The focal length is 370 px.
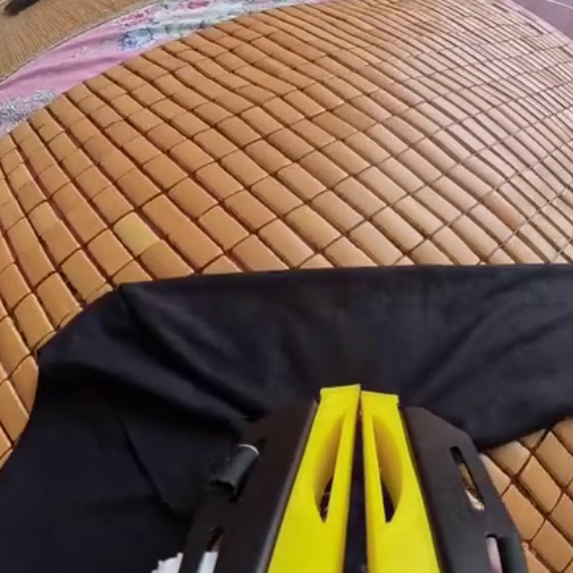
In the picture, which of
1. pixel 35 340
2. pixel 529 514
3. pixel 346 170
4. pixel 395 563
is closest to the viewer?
pixel 395 563

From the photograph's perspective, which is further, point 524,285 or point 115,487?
point 524,285

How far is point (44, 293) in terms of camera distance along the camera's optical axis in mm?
227

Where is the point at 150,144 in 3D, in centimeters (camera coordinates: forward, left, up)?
(29.2, 11.0, 11.6)

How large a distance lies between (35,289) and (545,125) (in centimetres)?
49.3

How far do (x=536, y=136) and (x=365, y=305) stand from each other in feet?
0.96

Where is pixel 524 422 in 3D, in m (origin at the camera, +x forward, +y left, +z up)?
(0.179, -0.141, -0.075)

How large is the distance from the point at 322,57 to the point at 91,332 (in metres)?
0.34

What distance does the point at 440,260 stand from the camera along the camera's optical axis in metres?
0.24

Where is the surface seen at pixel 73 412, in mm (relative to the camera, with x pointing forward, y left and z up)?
(186, 122, -61)

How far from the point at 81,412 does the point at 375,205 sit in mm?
227

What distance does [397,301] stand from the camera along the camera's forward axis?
218mm

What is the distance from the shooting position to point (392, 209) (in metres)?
0.26

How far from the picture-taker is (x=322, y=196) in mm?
265

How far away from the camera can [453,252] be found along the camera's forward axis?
244mm

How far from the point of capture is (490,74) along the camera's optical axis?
385mm

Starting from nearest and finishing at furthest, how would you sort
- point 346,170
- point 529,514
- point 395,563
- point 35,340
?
point 395,563
point 529,514
point 35,340
point 346,170

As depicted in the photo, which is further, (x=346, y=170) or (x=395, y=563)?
(x=346, y=170)

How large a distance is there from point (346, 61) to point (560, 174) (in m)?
0.24

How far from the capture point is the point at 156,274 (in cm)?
23.3

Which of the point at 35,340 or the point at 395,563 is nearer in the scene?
the point at 395,563

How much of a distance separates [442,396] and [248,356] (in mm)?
111

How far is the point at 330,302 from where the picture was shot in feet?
0.71
